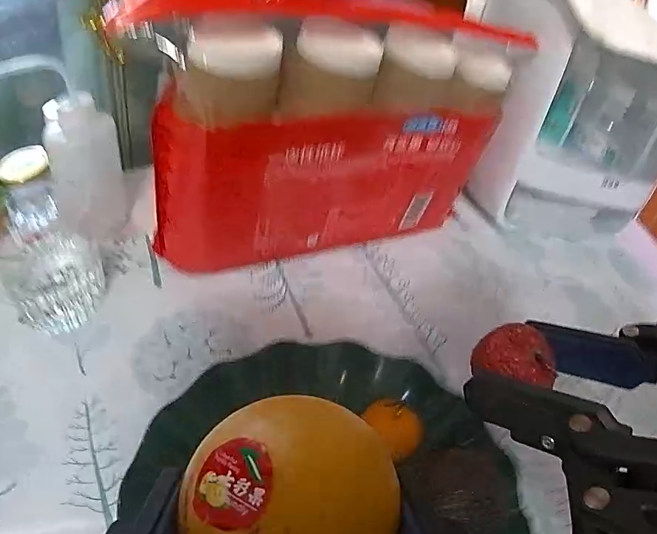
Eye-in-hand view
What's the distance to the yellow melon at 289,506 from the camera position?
0.077 m
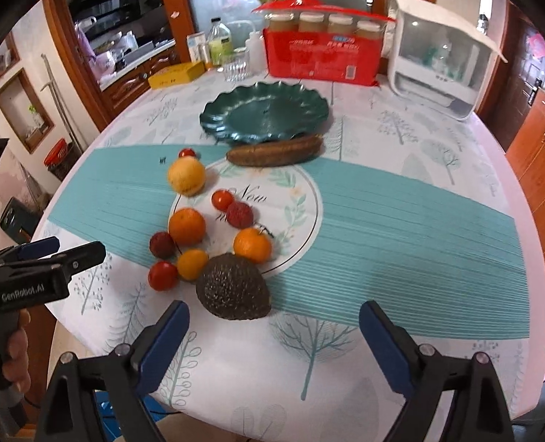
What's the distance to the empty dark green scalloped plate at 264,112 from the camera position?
0.400 m
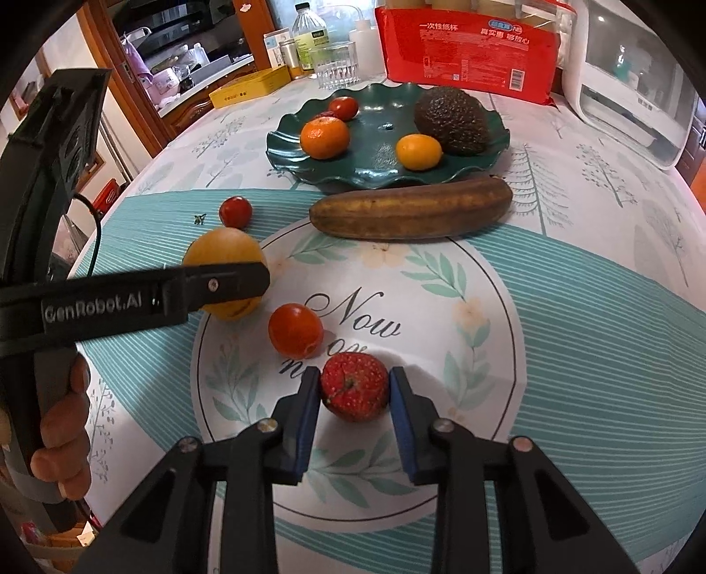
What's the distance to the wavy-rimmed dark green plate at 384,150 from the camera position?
0.216 m
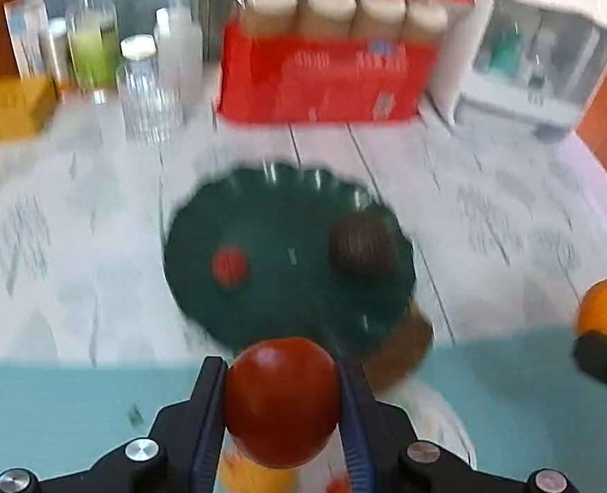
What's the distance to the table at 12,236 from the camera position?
0.389 m
